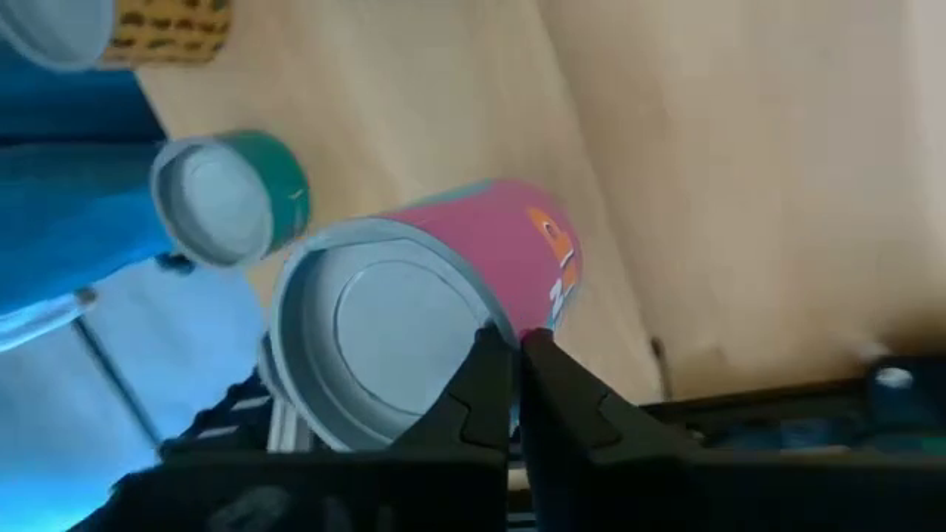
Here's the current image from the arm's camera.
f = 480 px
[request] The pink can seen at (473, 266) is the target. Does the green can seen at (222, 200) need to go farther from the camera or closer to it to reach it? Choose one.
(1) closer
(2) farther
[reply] (1) closer
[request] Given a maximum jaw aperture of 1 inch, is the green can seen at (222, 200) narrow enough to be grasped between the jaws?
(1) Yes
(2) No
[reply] (2) No
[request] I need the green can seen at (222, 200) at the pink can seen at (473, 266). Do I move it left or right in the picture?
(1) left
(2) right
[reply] (2) right
